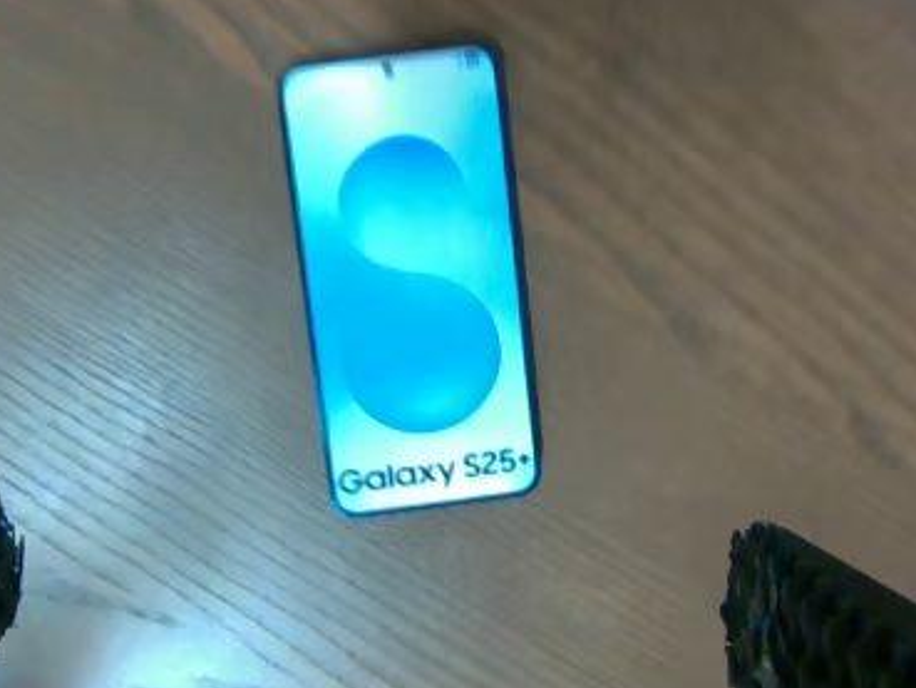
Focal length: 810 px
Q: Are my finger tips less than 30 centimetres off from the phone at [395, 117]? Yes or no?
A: yes
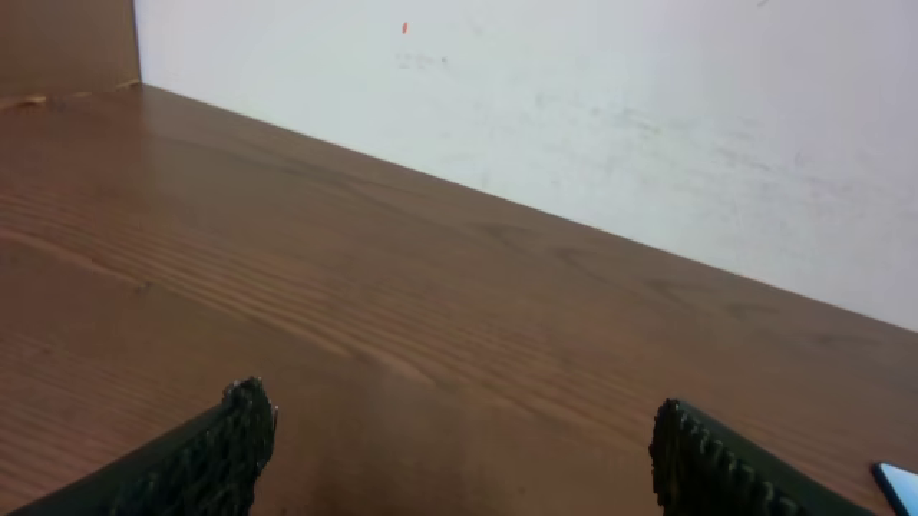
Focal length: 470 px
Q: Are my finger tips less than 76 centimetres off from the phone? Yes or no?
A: yes
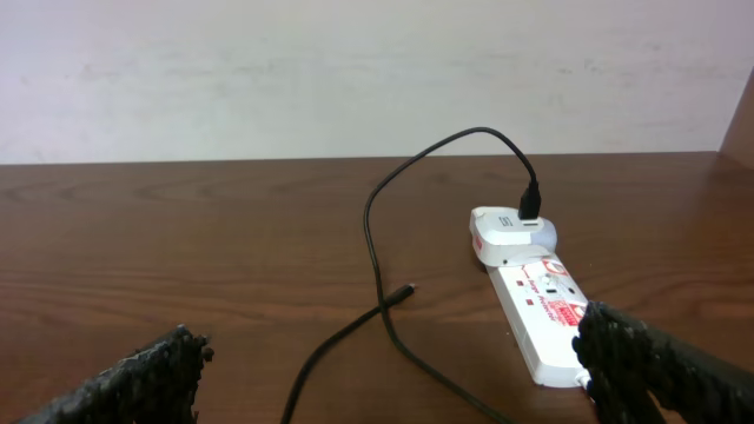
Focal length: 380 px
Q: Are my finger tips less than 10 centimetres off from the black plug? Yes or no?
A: no
